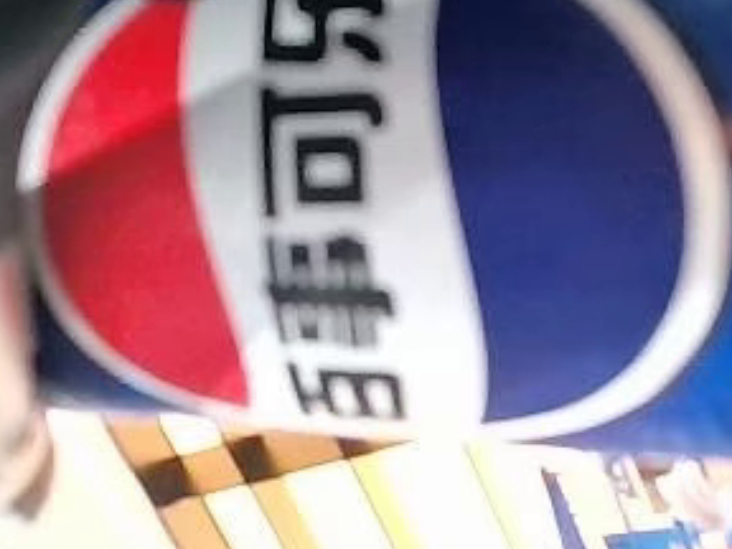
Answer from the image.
### Give an estimate of the distance between the spot at column 212, row 161 and the spot at column 654, row 402. [mm]
~50 mm

### If I'm looking through this camera, how far away is the spot at column 90, row 74? [mm]
~80 mm

### Checking: how far is the spot at column 552, row 133 from my camera right now? [mm]
~80 mm

### What's the straight distance from the spot at column 552, row 133 over to the spot at column 402, row 202? [mm]
~15 mm

### Can you tell how far the spot at column 334, row 120 is from the camera? [mm]
~81 mm

### Can you estimate how far the spot at column 90, row 74 is from the spot at column 334, row 120? [mm]
~26 mm

### Please tell me the depth of the spot at column 402, row 202 as seen from the camera. [mm]
~82 mm

### Does the spot at column 212, row 161 sit beyond the 40 mm mark from the camera? (yes/no)
yes

